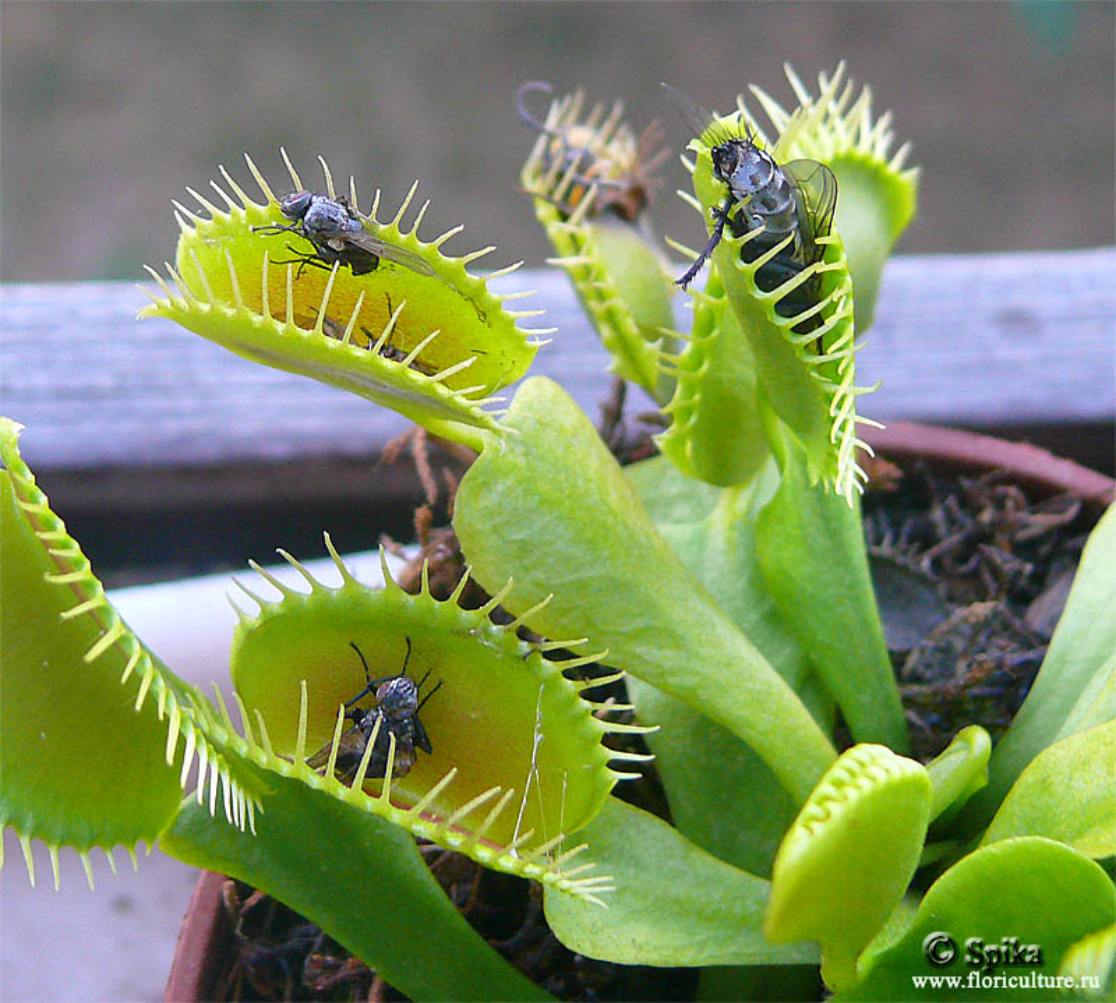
At full length, the green leaf located at column 617, row 579 measures close to 1.1 inches.
Seen from the camera, the fly located at column 765, row 205 lies at a depth of 3.8 inches.
Looking through the camera, the green leaf located at column 617, row 579 is about 4.1 inches away.
